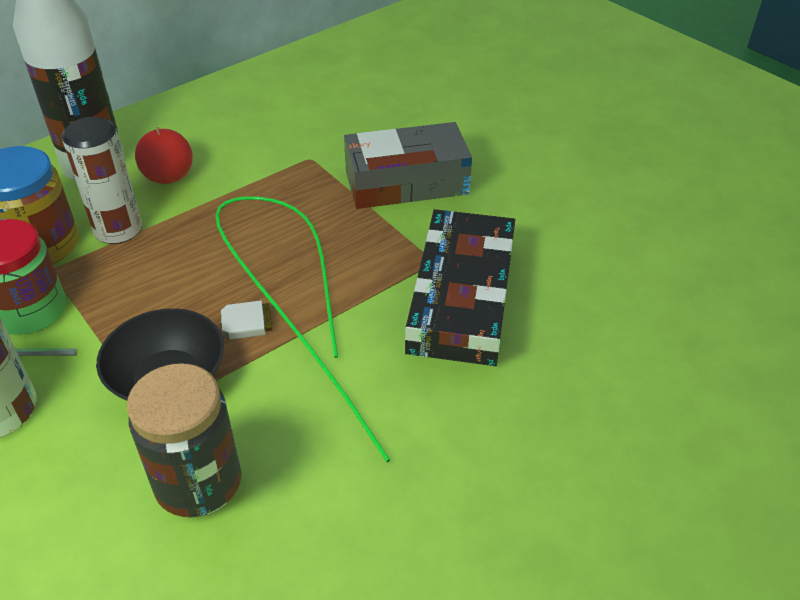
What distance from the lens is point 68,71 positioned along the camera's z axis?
914mm

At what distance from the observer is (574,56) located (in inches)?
48.33

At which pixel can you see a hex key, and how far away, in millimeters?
(47,351), 813 millimeters

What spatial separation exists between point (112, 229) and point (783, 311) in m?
0.708

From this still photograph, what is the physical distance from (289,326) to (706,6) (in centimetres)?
264.3

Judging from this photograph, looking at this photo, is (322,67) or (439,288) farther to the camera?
(322,67)

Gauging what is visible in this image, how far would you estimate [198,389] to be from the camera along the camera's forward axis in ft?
2.098

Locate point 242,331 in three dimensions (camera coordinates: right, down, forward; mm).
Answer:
(-154, 31, 824)

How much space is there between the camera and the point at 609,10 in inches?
52.35

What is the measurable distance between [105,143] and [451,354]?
40.3cm

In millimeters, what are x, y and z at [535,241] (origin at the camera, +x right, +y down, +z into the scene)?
(150, -65, 938)

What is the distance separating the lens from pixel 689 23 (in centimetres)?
287.1

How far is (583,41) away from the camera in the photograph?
125.9 centimetres

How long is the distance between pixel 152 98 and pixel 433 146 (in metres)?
0.423

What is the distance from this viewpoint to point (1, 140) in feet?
3.937

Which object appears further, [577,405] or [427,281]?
[427,281]

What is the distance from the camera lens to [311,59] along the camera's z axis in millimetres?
1219

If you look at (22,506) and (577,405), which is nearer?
(22,506)
